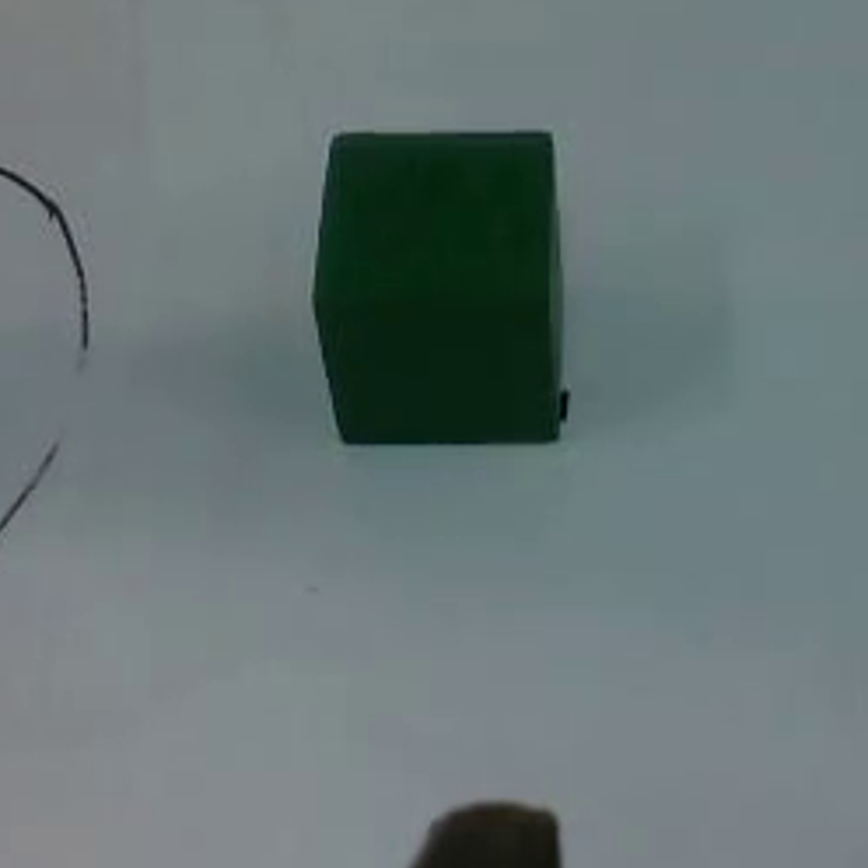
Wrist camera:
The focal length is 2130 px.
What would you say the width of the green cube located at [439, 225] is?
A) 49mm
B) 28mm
A

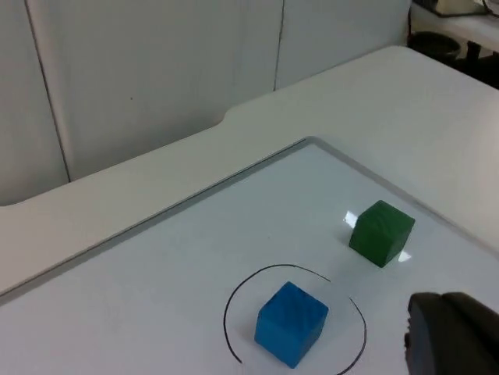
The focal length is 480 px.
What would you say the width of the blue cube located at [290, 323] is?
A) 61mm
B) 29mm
A

